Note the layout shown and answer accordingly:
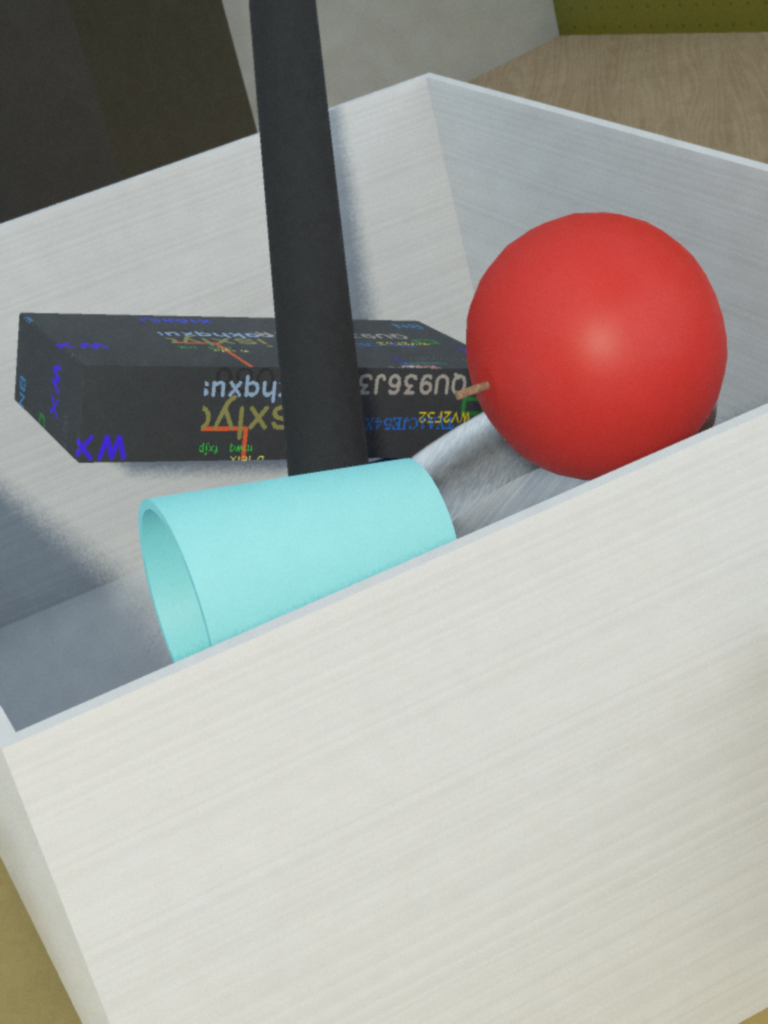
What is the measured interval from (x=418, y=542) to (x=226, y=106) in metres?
1.926

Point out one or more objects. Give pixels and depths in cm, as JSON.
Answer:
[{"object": "box", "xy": [221, 386], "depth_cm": 65.7}]

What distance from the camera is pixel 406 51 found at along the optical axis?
4.431m

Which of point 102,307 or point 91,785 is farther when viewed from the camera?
point 102,307

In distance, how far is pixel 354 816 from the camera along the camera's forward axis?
42.2 cm

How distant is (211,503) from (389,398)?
194 mm

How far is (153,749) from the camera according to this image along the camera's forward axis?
15.50 inches

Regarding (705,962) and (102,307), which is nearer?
(705,962)

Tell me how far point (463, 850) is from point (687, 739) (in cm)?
6.4

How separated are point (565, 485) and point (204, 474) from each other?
0.259m

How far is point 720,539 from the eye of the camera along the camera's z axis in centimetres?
44.0

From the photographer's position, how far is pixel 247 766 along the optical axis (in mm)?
405

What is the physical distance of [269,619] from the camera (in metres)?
0.494

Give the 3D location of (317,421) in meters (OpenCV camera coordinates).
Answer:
(-0.020, -0.027, 0.556)

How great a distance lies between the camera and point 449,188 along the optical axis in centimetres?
82.3

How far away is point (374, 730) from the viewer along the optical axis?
1.365ft

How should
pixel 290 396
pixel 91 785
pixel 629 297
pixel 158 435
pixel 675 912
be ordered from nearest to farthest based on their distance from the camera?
pixel 91 785, pixel 675 912, pixel 629 297, pixel 290 396, pixel 158 435

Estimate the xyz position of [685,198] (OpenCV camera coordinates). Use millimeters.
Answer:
(105, -109, 639)
